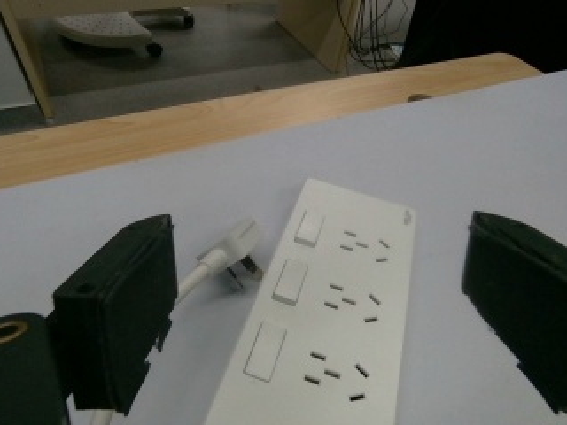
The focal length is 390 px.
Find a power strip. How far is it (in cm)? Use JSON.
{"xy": [326, 319], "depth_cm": 21.3}
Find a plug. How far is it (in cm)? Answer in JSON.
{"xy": [240, 257], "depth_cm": 22.5}
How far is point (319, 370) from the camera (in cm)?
19.4
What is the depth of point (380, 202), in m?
0.280
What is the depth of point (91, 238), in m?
0.262
